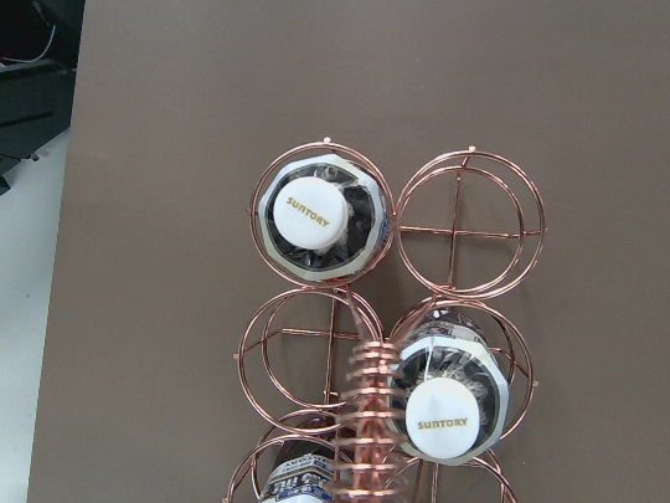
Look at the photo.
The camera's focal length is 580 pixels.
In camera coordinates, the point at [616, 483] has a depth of 43.0 cm.
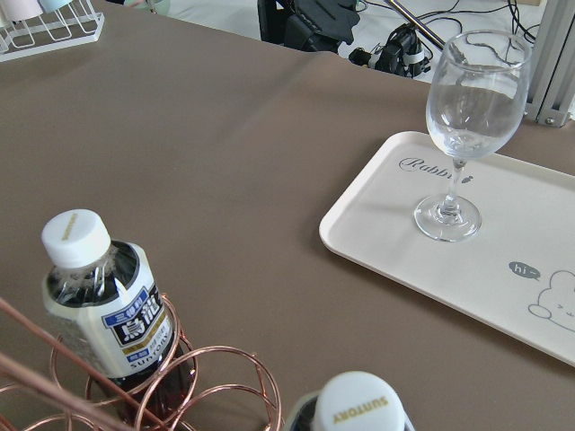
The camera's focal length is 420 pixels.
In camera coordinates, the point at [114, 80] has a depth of 77.7 cm.
